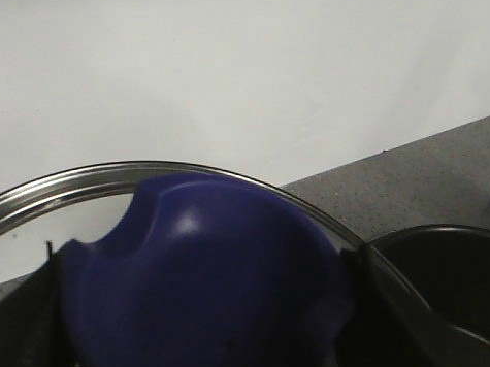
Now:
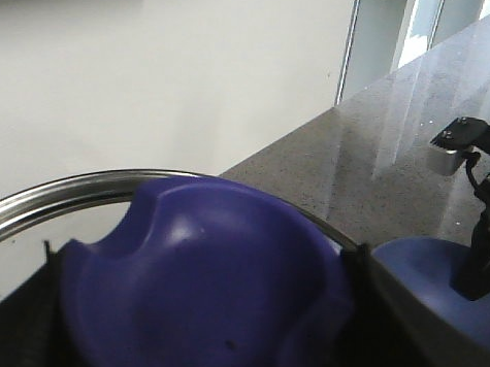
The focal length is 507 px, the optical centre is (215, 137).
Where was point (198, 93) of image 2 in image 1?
[437, 50]
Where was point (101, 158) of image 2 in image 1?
[341, 94]
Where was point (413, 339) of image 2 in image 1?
on the gripper
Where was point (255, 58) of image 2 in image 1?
out of view
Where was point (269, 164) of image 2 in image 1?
[480, 136]
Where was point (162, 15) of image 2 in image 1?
out of view
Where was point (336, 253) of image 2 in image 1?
on the gripper
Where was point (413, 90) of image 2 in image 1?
out of view
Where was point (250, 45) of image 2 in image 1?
out of view
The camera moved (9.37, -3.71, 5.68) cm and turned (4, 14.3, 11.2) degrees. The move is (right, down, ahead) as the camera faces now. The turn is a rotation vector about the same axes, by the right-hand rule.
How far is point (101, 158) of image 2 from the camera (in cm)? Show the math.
Match in image 1: (341, 94)
Lens distortion: small
Corrected for the turn = (341, 94) rotated by (-4, -14.3, -11.2) degrees = (206, 119)
Shift in x = 206 − 101 = 105 px
Pixels from centre = 206 − 215 = -9 px
Depth = (focal length × move right − pixels from centre × move ahead) / shift = (507 × 9.37 − (-9) × 5.68) / 105 = (4750.59 − (-51.12)) / 105 = 4801.71 / 105 = 45.7 cm
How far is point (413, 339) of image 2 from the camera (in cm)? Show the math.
Match in image 1: it moves with the camera, so can't triangulate
Estimated depth ≈ 7.7 cm
